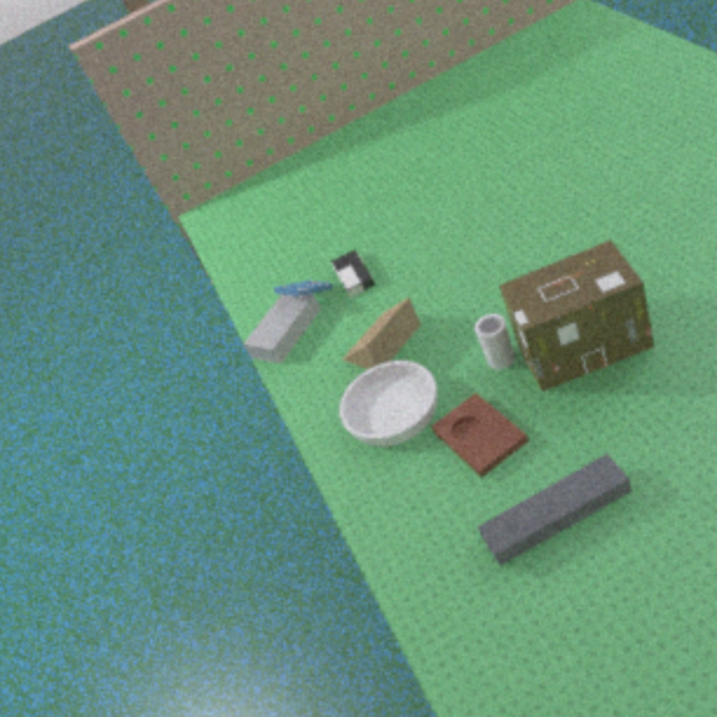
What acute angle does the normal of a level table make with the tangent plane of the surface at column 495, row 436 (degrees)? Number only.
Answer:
90
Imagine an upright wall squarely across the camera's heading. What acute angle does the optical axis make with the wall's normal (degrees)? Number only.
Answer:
41
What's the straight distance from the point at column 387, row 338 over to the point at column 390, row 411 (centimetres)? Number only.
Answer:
9.5
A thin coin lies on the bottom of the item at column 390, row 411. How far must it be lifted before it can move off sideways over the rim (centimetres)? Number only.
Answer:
1.6
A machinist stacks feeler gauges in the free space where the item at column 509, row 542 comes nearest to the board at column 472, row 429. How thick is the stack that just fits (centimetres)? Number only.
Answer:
6.2
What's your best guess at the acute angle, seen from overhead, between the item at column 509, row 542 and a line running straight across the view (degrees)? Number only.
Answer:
21
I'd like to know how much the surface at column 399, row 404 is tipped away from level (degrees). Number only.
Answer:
0
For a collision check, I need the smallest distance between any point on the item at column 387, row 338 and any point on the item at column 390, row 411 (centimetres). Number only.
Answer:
0.9
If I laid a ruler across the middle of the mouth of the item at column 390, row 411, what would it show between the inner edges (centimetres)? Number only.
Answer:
10.2
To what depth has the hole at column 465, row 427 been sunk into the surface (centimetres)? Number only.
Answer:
0.7
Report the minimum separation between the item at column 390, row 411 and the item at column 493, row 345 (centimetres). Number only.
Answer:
6.2
